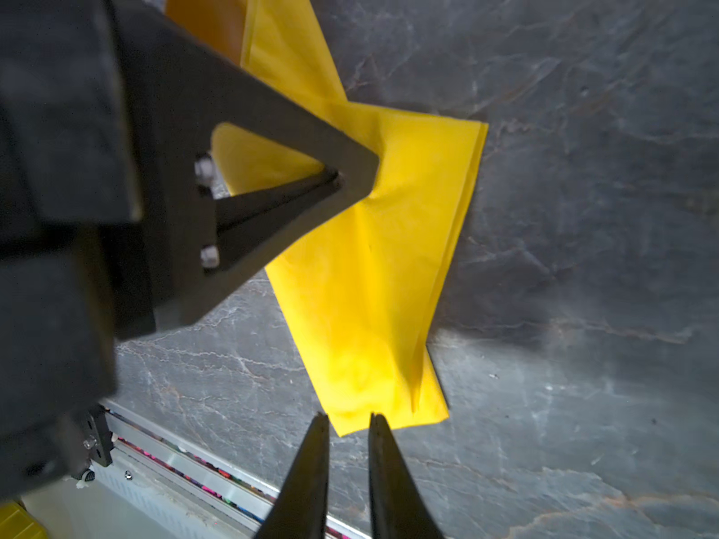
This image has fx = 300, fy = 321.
Quick one: the paper napkin at (369, 280) or the spot at pixel (619, 195), which is farther out from the camera?
The paper napkin at (369, 280)

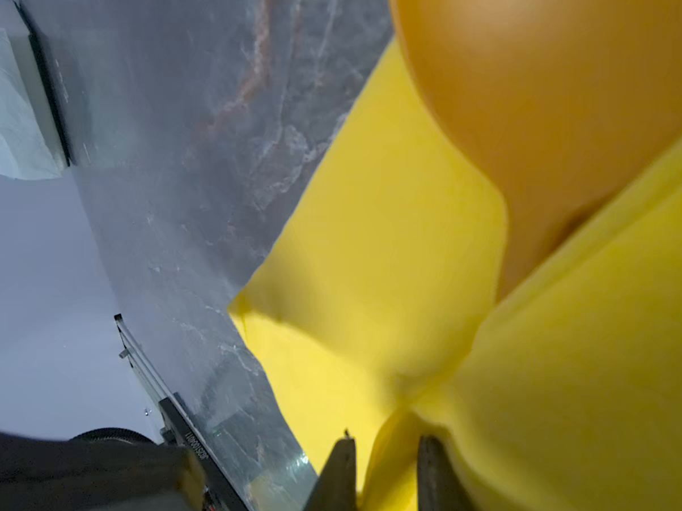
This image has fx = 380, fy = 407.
Quick one: the spot at pixel (41, 149) or the spot at pixel (354, 267), which is farther out from the camera?
The spot at pixel (41, 149)

